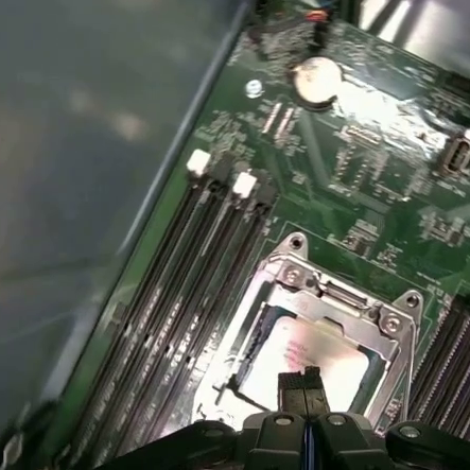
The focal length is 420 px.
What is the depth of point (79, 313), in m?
0.171
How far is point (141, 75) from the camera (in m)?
0.127
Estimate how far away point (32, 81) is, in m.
0.085
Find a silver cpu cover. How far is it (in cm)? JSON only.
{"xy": [301, 318], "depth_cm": 17.6}
